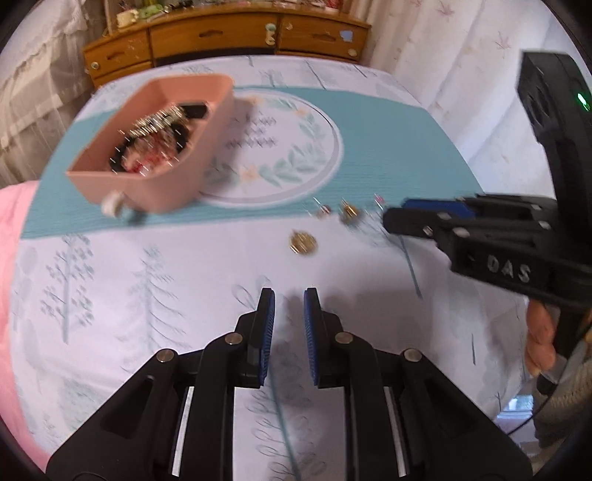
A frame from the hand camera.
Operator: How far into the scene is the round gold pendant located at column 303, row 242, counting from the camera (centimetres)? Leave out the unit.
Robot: 17.5
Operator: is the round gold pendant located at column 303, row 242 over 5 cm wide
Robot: no
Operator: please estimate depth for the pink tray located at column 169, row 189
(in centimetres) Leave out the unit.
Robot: 15.1
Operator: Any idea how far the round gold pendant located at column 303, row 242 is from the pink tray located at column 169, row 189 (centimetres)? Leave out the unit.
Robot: 11.0
